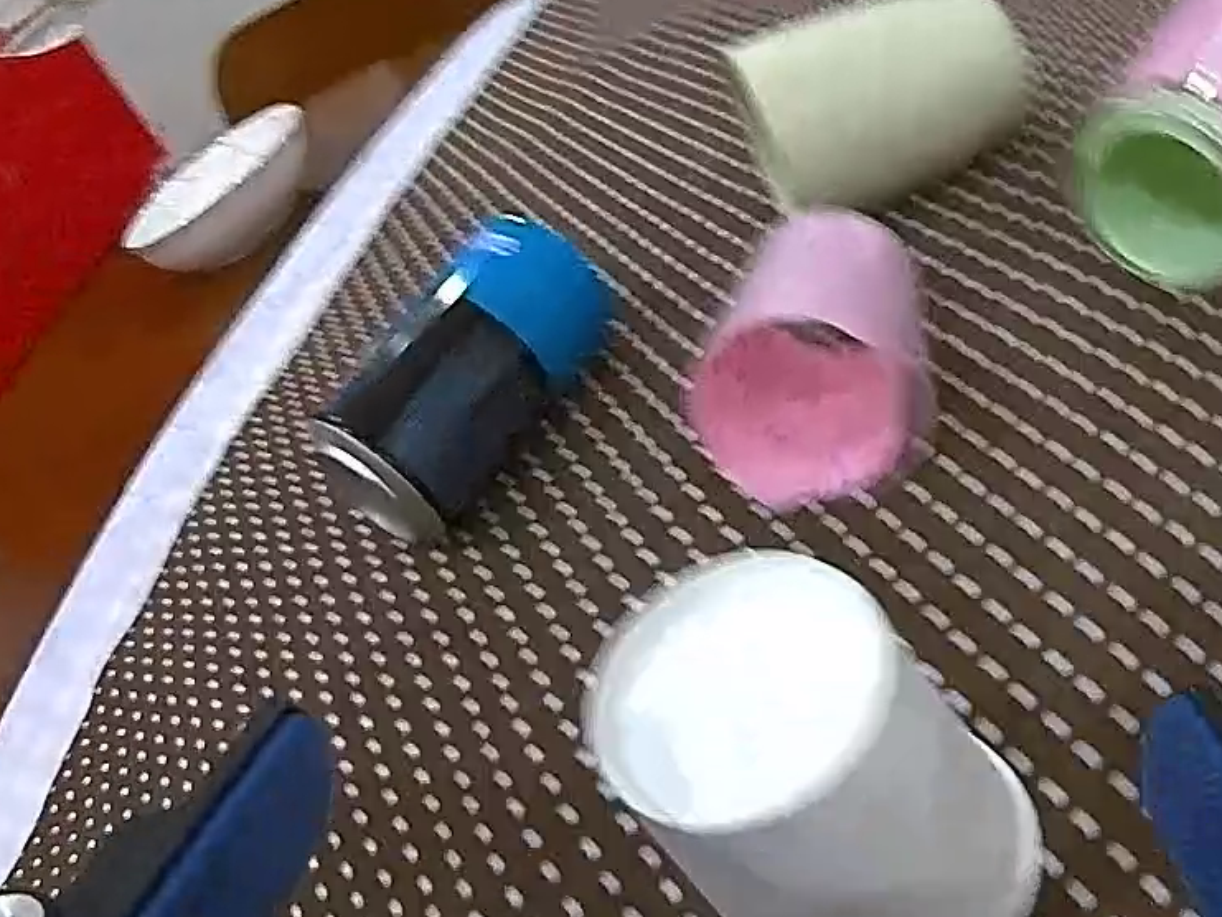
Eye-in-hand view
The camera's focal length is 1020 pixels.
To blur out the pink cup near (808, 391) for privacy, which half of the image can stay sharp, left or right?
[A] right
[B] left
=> [B]
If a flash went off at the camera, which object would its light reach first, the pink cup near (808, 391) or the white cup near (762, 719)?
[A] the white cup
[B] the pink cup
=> [A]
